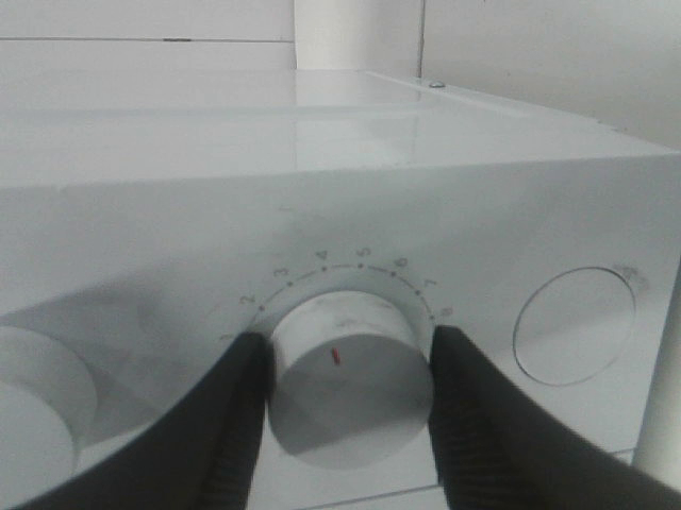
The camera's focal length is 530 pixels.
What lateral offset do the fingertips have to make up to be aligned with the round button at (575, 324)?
6 cm to the right.
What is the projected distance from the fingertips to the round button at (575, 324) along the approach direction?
2 cm.
